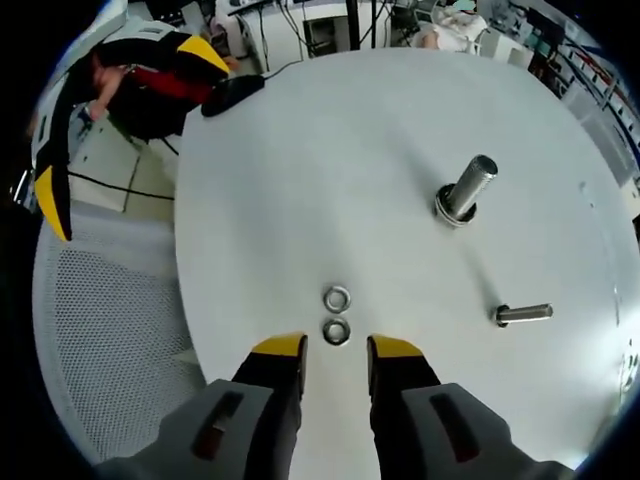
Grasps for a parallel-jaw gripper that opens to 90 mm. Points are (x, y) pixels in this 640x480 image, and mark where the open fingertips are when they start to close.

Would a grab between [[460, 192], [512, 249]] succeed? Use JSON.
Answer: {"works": false, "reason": "finger_hits_object"}

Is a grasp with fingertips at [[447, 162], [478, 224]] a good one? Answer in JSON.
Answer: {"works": true}

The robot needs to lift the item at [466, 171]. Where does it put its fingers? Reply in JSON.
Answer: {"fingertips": [[445, 172], [487, 210]]}

